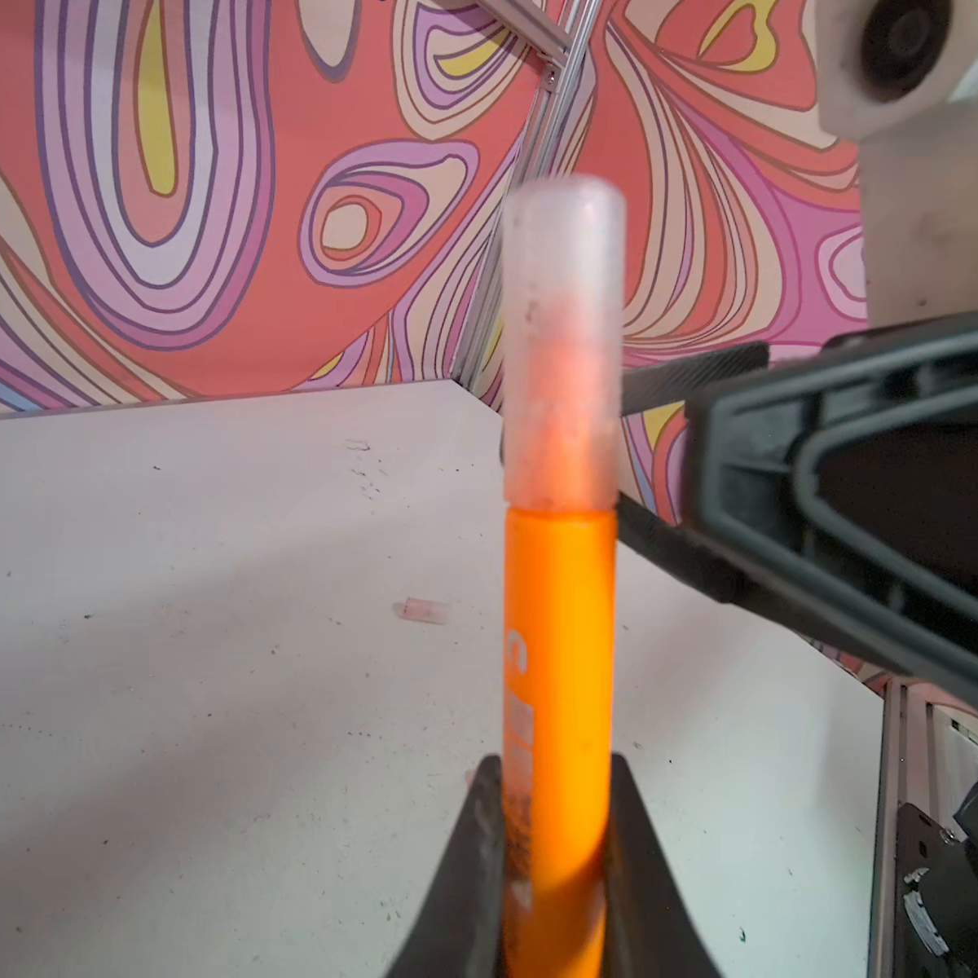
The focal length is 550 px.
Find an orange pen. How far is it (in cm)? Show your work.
Position in the image: (559, 857)
Edge pixels: (505, 577), (614, 577)
Size in the image = 614 - 505 = 109 px
True size ≈ 1.3 cm
Depth = focal length * true size / size in the image = 550 * 1.3 / 109 = 6.6 cm
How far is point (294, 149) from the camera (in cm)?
54.5
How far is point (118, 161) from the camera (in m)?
0.445
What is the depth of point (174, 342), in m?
0.550
